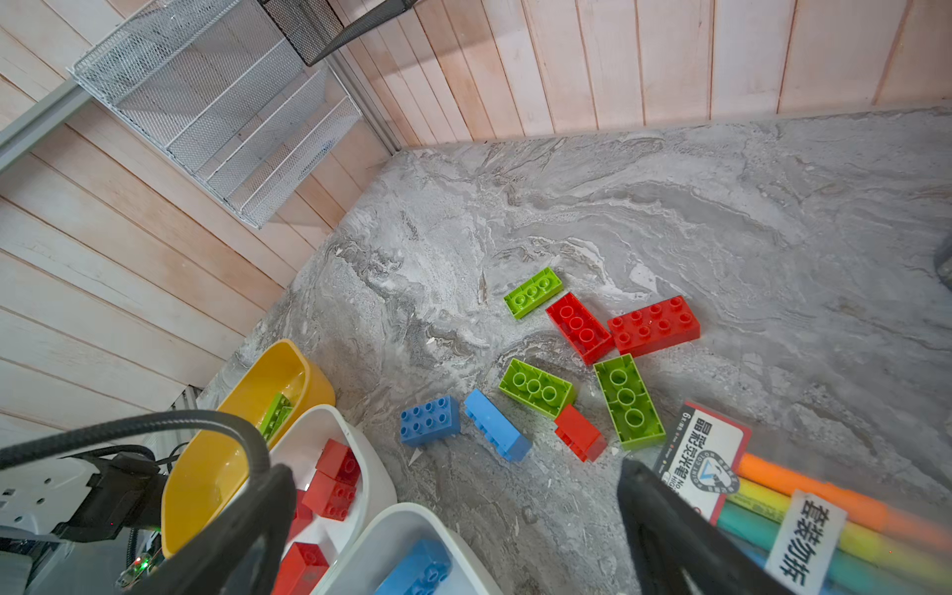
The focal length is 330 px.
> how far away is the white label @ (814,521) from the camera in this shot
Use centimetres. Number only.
18.7
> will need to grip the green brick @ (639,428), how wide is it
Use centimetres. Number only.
3.2
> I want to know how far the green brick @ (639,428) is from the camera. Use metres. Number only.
0.252
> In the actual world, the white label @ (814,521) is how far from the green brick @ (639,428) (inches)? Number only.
3.6
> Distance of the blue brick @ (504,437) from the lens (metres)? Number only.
0.289
